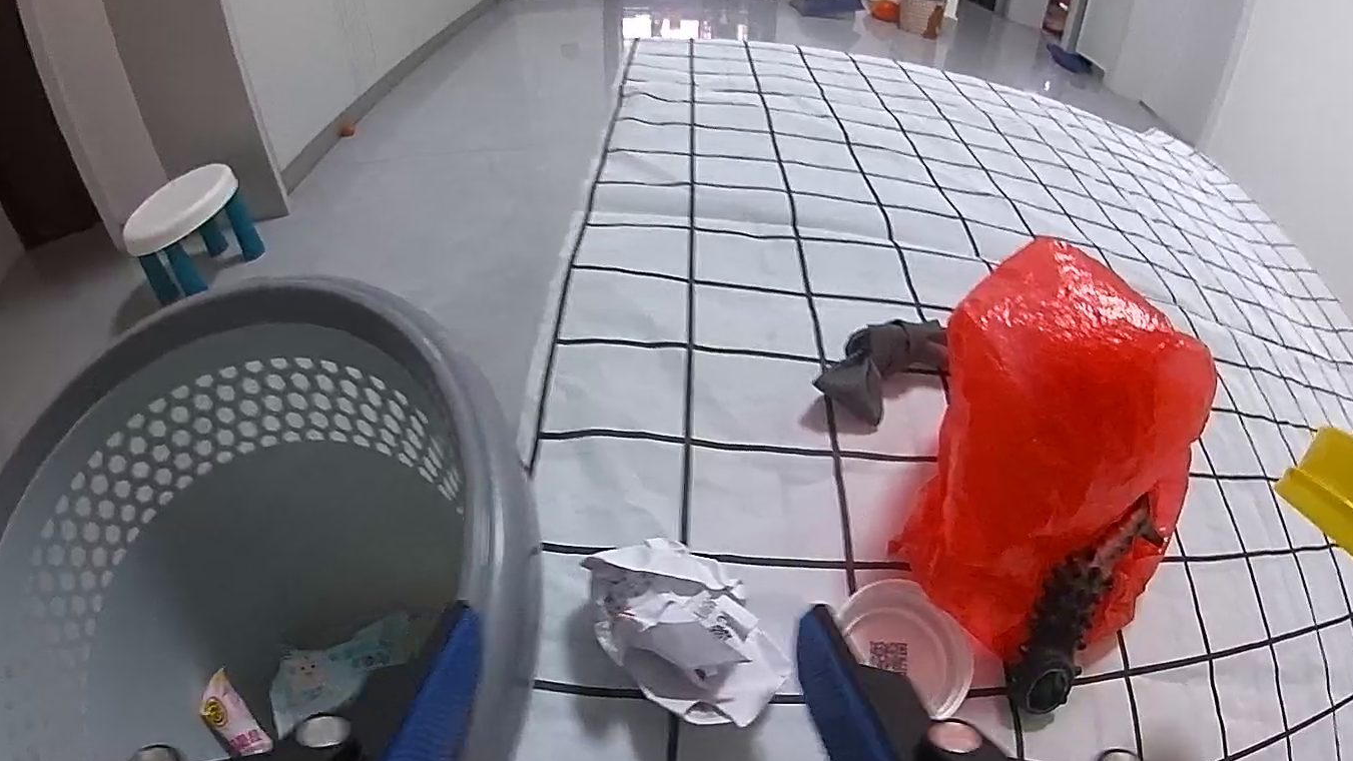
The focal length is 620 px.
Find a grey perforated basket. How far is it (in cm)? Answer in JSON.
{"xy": [237, 428], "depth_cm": 25.5}
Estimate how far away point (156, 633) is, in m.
0.248
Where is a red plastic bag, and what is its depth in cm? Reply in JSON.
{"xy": [1054, 439], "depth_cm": 11.3}
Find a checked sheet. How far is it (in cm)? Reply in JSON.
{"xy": [839, 186], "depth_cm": 28.3}
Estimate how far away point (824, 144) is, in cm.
31.5
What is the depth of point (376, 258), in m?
1.000
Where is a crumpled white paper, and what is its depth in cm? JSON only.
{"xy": [690, 634], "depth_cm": 12.6}
